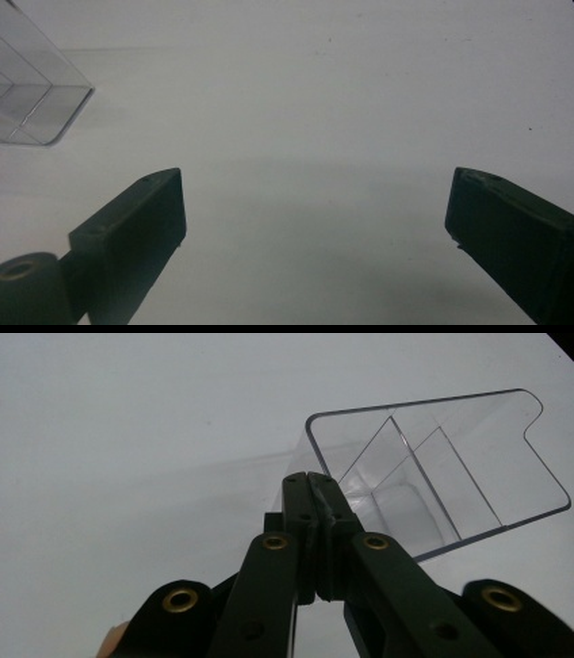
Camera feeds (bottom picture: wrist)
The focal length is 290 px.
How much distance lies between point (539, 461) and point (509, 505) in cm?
7.8

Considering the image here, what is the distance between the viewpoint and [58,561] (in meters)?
0.161

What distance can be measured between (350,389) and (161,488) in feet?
0.605

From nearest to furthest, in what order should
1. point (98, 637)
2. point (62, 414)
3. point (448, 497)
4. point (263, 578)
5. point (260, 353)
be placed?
point (263, 578)
point (98, 637)
point (62, 414)
point (448, 497)
point (260, 353)

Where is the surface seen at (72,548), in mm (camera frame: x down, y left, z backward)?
(31, 121, -165)

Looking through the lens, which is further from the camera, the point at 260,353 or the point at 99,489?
the point at 260,353

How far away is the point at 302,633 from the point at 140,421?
0.590 ft

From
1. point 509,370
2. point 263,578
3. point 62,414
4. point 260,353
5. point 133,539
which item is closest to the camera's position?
point 263,578

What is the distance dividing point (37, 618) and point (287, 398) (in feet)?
0.710

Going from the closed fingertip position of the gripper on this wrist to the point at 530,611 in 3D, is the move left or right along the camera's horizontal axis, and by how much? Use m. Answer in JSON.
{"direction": "right", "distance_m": 0.037}

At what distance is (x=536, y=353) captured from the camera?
376 mm

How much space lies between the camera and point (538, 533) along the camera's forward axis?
0.799 feet

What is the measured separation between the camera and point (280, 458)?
0.220 metres

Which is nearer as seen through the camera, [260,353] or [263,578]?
[263,578]

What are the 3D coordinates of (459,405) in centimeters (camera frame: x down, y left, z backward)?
(-4.4, -8.5, -14.2)

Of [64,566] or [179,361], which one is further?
[179,361]

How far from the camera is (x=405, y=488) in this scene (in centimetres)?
23.2

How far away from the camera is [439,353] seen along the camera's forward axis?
0.325 metres

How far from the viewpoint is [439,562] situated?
0.210 metres

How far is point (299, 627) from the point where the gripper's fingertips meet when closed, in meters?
0.092

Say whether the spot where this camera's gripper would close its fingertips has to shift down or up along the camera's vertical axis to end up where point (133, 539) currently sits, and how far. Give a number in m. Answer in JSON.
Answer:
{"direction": "down", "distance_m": 0.020}

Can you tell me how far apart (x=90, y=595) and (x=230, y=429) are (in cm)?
13.8

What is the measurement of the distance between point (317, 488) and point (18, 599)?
16.6 cm

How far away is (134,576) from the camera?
165mm

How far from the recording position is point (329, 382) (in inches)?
10.48

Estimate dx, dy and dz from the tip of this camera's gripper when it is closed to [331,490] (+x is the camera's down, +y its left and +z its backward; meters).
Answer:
(-0.008, -0.004, 0.016)

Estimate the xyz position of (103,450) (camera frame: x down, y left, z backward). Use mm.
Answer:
(-30, 121, -194)
